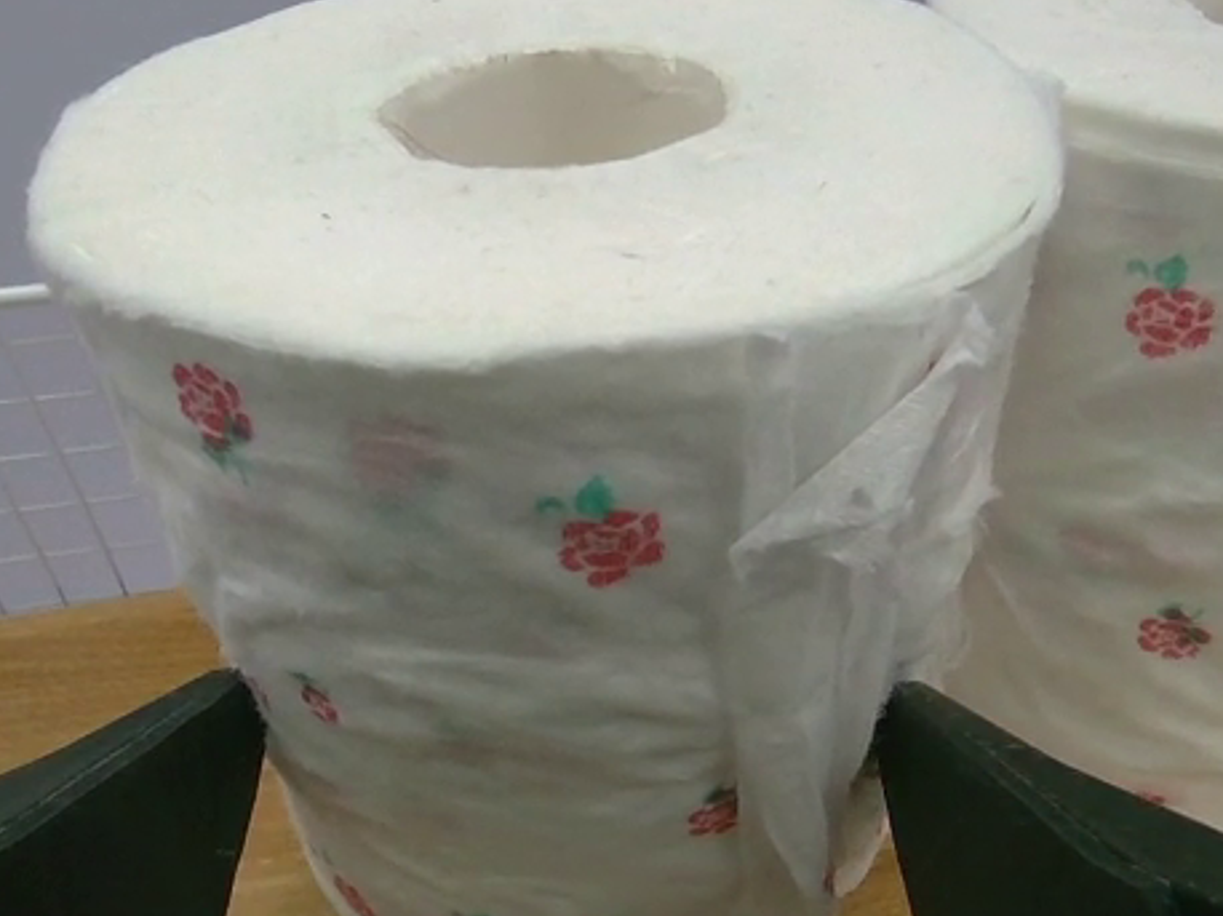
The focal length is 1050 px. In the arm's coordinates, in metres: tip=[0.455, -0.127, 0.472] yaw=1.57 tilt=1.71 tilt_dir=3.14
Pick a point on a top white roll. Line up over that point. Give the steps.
Top white roll: pixel (321, 177)
Where the gripper would land: (580, 863)
Gap right in the image ~ -0.019 m
Gap up in the image ~ -0.006 m, after correcting for the viewing angle (in raw pixels, the point is above the landing spot)
Image right, in the arm's axes = (cos(yaw), sin(yaw)) = (cos(1.57), sin(1.57)) = (0.001, 1.000)
Image up, in the arm's axes = (-sin(yaw), cos(yaw)) = (-1.000, 0.001)
Move = gap right * image right + gap up * image up = -0.019 * (0.001, 1.000) + (-0.006) * (-1.000, 0.001) = (0.006, -0.019) m
Target = tip + move = (0.455, -0.127) + (0.006, -0.019) = (0.461, -0.146) m
Length of the move = sqrt(0.006**2 + (-0.019)**2) = 0.01992 m
Already lined up (within 0.02 m)? 0.01992 < 0.02, so yes
